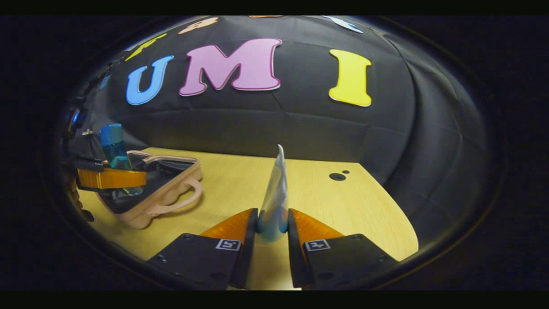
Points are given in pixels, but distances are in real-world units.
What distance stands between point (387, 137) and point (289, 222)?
585 mm

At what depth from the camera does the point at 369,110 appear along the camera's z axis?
0.412 m

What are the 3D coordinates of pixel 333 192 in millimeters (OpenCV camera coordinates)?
(157, 114, 343)

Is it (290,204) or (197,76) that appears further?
(197,76)

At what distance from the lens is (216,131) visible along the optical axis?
1.644 ft

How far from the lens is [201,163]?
47.3 centimetres

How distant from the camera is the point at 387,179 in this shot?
1.770ft

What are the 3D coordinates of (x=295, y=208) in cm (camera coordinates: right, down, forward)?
(4.7, 13.2, 28.7)

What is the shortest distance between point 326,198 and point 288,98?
13.80 inches

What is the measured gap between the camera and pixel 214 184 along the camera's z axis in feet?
1.170

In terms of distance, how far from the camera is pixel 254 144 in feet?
1.715

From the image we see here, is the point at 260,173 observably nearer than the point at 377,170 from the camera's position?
Yes

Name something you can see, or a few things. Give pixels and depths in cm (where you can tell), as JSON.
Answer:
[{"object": "pink handle", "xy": [197, 193], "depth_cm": 25.4}, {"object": "blue bottle", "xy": [114, 151]}, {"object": "light wooden table", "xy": [333, 207], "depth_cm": 28.8}, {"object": "pale squeeze tube", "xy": [275, 196]}, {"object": "suitcase", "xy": [162, 192], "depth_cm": 21.8}]

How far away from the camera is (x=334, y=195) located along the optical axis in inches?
13.06

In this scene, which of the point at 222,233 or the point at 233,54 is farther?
the point at 233,54

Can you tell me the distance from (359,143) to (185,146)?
0.728 meters

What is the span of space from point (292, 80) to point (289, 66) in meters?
0.057

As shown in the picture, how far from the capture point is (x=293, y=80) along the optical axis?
1.289 ft
